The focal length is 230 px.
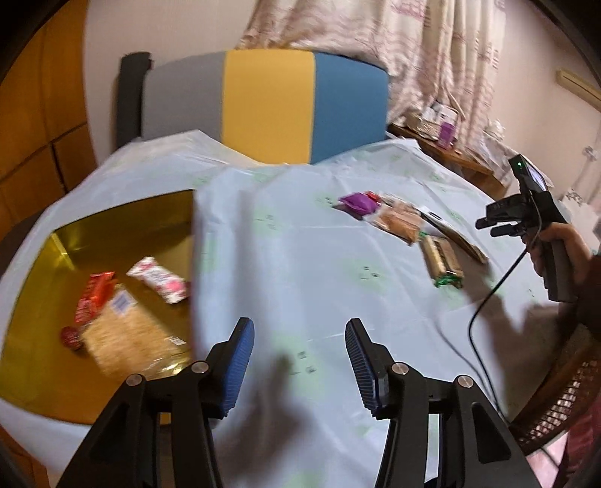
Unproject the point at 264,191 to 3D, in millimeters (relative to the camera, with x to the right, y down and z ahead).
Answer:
(-55, -113, 360)

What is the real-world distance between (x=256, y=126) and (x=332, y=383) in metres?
0.939

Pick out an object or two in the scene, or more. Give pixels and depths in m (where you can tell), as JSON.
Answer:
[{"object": "white-and-pink wrapped bar", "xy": [158, 279], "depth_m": 0.196}, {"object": "red wrapped bar", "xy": [93, 297]}, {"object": "round red sweet", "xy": [71, 335]}]

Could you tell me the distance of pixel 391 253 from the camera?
0.986 feet

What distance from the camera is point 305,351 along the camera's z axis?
7.33 inches

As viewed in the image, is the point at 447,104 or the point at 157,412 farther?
the point at 447,104

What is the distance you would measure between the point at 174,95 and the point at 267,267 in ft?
3.081

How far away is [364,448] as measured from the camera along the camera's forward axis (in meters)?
0.129

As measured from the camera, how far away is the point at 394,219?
0.334m

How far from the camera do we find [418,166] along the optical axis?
726 millimetres

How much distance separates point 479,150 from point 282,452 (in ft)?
6.476

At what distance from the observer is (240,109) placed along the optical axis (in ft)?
2.495

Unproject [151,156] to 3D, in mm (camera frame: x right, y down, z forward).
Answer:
(-432, -308, 524)

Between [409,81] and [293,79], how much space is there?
0.725 m

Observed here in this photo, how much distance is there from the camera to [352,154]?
0.913m

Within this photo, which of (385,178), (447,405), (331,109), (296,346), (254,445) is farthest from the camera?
(331,109)

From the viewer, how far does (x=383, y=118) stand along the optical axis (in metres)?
0.879

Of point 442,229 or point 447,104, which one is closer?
point 442,229
